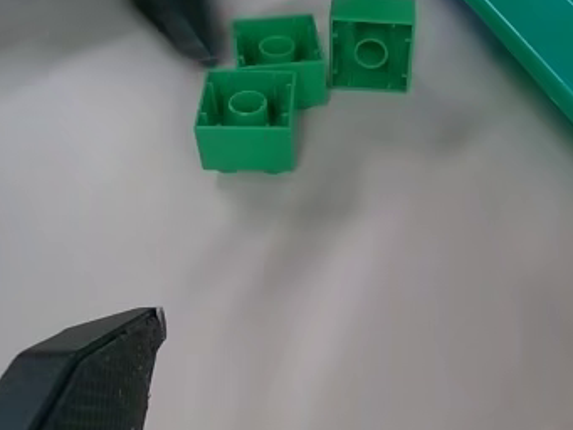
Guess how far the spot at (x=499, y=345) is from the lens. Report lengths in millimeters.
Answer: 196
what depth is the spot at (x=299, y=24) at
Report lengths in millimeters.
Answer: 268
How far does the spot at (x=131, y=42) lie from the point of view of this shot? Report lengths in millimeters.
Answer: 310
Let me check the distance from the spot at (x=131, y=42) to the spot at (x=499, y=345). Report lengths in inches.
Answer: 8.2
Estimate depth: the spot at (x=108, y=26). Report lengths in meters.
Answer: 0.319
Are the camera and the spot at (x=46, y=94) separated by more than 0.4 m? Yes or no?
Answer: no
